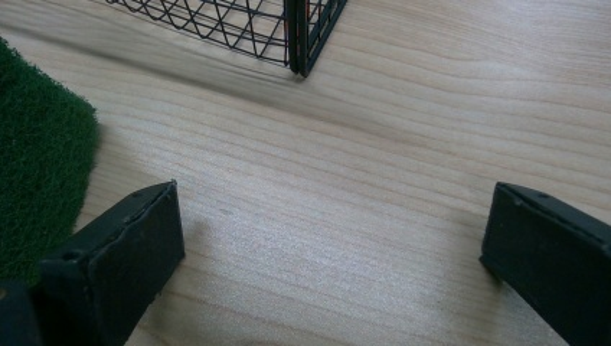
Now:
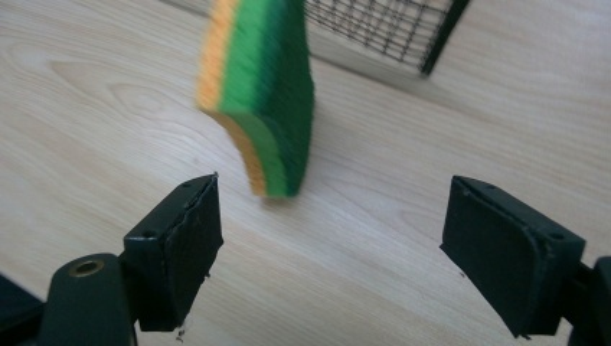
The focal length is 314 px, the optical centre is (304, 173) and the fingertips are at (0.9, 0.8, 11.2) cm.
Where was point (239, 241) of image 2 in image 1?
out of view
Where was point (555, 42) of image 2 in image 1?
[491, 22]
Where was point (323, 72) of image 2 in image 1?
[133, 84]
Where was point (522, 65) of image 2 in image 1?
[450, 55]
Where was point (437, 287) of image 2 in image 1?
out of view
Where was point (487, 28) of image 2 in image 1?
[393, 6]
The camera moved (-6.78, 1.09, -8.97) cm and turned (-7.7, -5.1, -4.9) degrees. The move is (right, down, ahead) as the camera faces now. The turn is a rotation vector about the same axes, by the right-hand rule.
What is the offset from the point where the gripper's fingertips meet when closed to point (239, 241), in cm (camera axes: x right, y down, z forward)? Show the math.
Match in image 1: out of view, so can't triangulate
Depth ≈ 18.2 cm
Right of the camera = (x − centre x) × depth ÷ focal length = (239 − 304) × 18.2 ÷ 314 = -3.8 cm
Down from the camera = (y − centre y) × depth ÷ focal length = (241 − 173) × 18.2 ÷ 314 = 3.9 cm
From the fingertips = (right, down, depth) − fingertips = (-3.8, 3.9, 18.2) − (0.9, 0.8, 11.2) = (-4.7, 3.1, 7.0) cm
If I closed now, would that point be between the fingertips? no
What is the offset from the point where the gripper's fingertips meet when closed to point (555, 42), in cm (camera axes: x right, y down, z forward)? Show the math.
Match in image 1: (491, 22)
Lens distortion: small
Without the rotation = (491, 22) rotated by (7.7, 5.1, 4.9) degrees = (565, -25)
Shift in y = -25 − 42 = -67 px
Pixels from centre = -25 − 173 = -198 px
Depth = (focal length × move down − pixels from centre × move ahead) ÷ shift = (314 × 1.09 − (-198) × (-8.97)) ÷ (-67) = (342.26 − 1776.06) ÷ (-67) = -1433.8 ÷ (-67) = 21.4 cm
Right of the camera ≈ 17.3 cm
Down from the camera ≈ -9.1 cm
From the fingertips = (right, down, depth) − fingertips = (17.3, -9.1, 21.4) − (0.9, 0.8, 11.2) = (16.4, -9.9, 10.2) cm
If I closed now, would that point be between the fingertips? no
